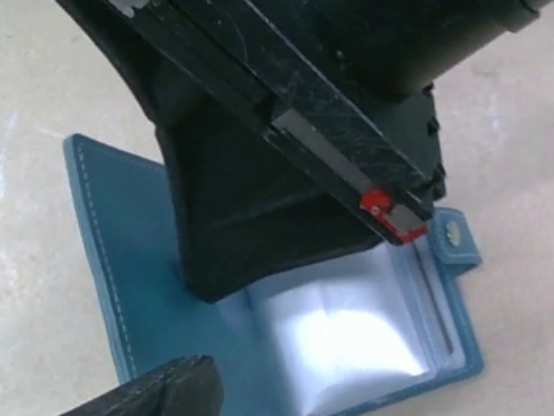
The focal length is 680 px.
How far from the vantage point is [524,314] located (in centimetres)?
27.4

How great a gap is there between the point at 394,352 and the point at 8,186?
160 mm

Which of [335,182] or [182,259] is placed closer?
[335,182]

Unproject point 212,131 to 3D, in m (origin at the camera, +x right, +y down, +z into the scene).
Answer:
(-0.015, -0.019, 0.182)

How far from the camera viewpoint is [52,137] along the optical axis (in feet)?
0.973

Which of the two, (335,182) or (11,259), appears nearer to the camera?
(335,182)

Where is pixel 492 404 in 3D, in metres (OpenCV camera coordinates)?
(0.087, 0.080, 0.262)

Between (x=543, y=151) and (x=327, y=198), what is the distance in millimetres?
159

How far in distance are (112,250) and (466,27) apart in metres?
0.123

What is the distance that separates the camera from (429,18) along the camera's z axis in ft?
0.457

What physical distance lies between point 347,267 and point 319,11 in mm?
126

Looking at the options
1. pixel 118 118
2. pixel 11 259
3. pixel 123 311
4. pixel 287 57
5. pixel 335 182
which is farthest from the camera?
pixel 118 118

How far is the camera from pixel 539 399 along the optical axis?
0.262 m

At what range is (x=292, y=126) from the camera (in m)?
0.153

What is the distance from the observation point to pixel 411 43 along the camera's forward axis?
145mm

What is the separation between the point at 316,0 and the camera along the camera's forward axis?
0.142 metres

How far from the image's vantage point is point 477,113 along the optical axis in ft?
1.004

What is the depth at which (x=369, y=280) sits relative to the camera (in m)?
0.250

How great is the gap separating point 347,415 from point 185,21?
164 mm

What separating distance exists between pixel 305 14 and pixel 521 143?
0.191m

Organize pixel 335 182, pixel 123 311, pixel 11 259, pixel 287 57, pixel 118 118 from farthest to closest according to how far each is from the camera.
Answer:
pixel 118 118, pixel 11 259, pixel 123 311, pixel 335 182, pixel 287 57

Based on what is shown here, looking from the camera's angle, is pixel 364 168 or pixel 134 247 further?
pixel 134 247

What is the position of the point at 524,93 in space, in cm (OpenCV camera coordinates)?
(11.7, -5.6, 31.0)
